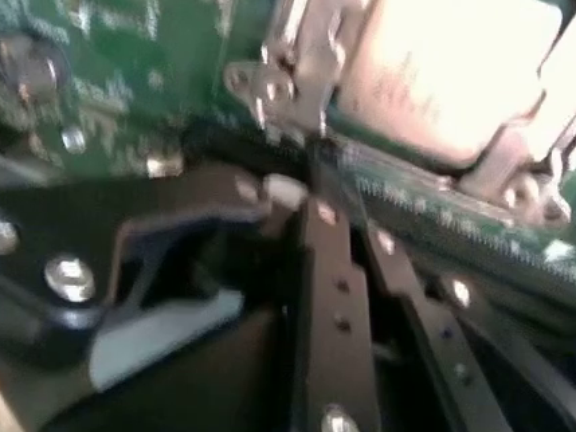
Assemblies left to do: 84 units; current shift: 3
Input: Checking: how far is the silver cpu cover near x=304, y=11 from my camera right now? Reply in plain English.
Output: The silver cpu cover near x=304, y=11 lies at roughly 12.7 cm from the camera.
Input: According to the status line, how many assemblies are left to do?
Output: 84 units
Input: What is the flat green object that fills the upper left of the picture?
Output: A circuit board
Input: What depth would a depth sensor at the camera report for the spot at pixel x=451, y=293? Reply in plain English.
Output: The spot at pixel x=451, y=293 has a depth from the camera of 11.5 cm.
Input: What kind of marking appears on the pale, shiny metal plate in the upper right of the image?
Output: Faint dark lettering
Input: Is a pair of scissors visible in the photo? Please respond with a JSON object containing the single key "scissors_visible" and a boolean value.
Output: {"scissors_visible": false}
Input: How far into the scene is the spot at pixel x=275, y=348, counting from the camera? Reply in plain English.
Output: In camera coordinates, the spot at pixel x=275, y=348 has a depth of 8.2 cm.
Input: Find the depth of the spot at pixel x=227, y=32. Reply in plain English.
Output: The camera is separated from the spot at pixel x=227, y=32 by 14.3 cm.
